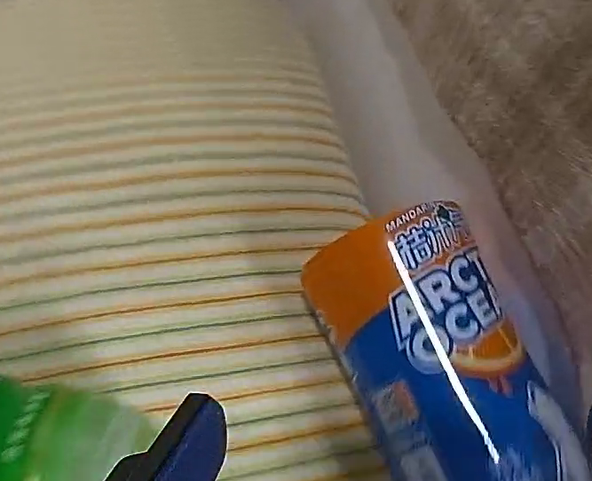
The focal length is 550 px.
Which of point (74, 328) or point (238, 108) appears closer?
point (74, 328)

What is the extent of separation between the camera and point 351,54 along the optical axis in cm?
29.9

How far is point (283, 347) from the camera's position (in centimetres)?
21.6

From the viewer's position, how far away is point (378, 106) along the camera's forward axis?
11.19 inches

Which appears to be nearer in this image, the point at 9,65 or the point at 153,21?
the point at 9,65

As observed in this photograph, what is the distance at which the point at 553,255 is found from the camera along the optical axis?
183 millimetres

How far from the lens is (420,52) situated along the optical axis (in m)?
0.242

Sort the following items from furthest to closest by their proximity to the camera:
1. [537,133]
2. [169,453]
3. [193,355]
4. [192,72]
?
1. [192,72]
2. [193,355]
3. [537,133]
4. [169,453]

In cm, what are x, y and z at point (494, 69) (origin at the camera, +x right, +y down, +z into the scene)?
(7.5, -6.8, 19.5)

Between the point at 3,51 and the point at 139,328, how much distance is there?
0.551 ft

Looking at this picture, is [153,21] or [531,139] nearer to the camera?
[531,139]

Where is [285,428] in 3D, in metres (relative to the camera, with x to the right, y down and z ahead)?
(-0.006, 0.071, 0.200)

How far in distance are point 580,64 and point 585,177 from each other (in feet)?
0.127

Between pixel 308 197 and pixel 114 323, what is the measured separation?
105 mm

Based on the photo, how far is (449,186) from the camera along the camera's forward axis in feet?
0.792

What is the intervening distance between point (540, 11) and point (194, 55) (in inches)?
6.93

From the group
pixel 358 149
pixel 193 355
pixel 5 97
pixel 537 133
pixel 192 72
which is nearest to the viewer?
pixel 537 133

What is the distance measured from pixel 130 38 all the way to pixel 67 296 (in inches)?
5.63

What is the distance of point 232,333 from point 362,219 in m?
0.085

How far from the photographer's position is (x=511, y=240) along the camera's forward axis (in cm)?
20.6

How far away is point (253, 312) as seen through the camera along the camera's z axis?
0.220 metres

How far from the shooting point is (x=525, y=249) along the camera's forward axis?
0.648 ft

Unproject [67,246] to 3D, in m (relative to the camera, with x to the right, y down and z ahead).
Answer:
(-0.095, 0.002, 0.211)
